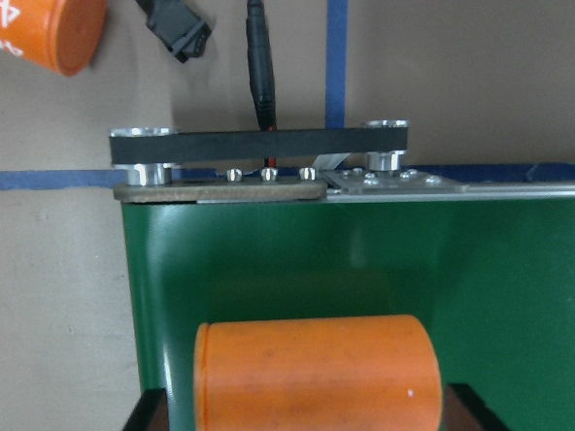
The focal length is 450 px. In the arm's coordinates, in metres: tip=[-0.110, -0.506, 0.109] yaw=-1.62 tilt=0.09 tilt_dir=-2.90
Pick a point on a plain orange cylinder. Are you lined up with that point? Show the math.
Plain orange cylinder: pixel (340, 382)
Where the gripper would land: (301, 396)
Error right in the image ≈ 0.013 m
Error up in the image ≈ 0.008 m
Image right, in the arm's axes = (cos(yaw), sin(yaw)) = (cos(-1.62), sin(-1.62)) = (-0.049, -0.999)
Image up, in the arm's axes = (-sin(yaw), cos(yaw)) = (0.999, -0.049)
Move = error right · image right + error up · image up = 0.013 · (-0.049, -0.999) + 0.008 · (0.999, -0.049) = (0.007, -0.013) m
Goal = tip + move = (-0.110, -0.506) + (0.007, -0.013) = (-0.103, -0.519) m
Length of the move = √(0.007² + (-0.013)²) = 0.015 m
Lined up (within 0.02 m)? 0.015 < 0.02, so yes
